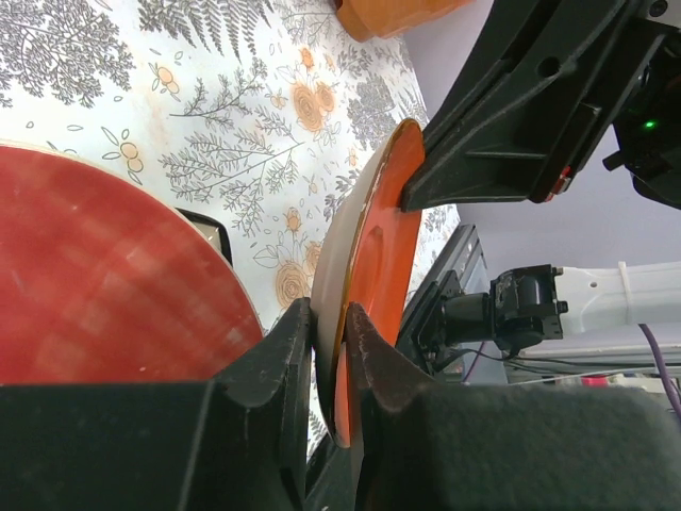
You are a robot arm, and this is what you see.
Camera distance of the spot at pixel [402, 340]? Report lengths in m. 0.446 m
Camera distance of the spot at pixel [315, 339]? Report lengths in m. 0.127 m
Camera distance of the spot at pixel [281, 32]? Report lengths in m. 0.367 m
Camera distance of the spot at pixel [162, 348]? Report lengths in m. 0.191 m
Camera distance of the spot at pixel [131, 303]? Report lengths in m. 0.182 m
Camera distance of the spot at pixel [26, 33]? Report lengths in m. 0.189 m
